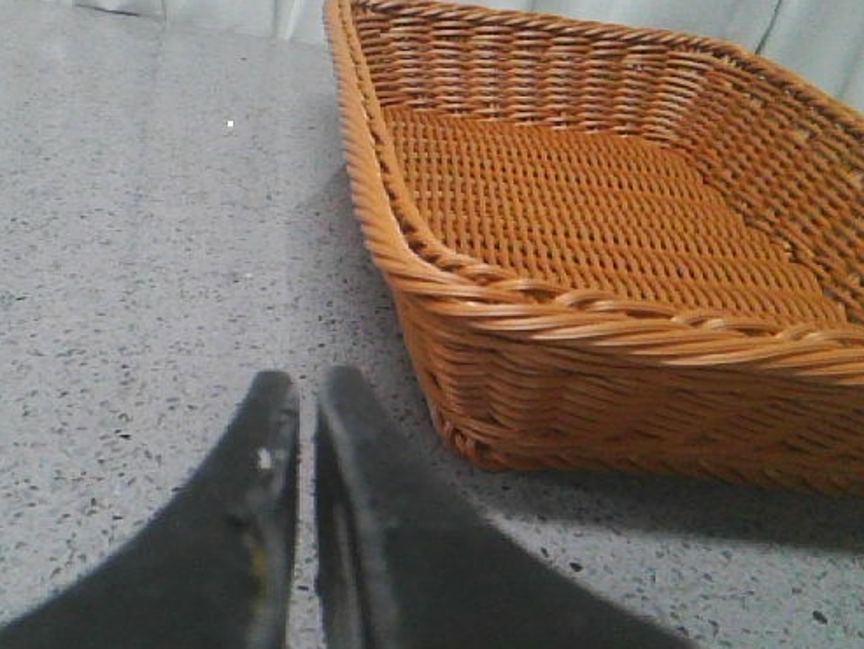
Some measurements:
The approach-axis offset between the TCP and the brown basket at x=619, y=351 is 6.4 cm.
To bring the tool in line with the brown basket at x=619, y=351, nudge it right.
